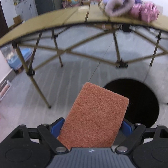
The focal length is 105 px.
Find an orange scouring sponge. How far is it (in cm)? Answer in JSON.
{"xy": [95, 120], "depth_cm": 12.3}
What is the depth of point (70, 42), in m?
1.222
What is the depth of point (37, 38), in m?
0.441
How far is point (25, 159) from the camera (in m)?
0.042
